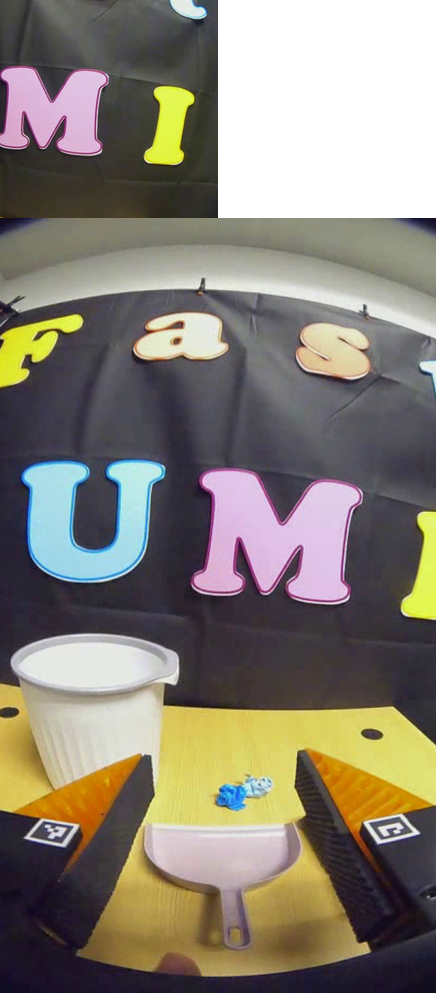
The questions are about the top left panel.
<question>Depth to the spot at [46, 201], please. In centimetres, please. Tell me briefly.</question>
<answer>Around 61.3 centimeters.</answer>
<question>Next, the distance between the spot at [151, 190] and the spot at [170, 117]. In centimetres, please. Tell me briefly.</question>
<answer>Around 28.5 centimeters.</answer>
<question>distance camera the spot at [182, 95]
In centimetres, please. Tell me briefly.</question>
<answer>Approximately 74.4 centimeters.</answer>
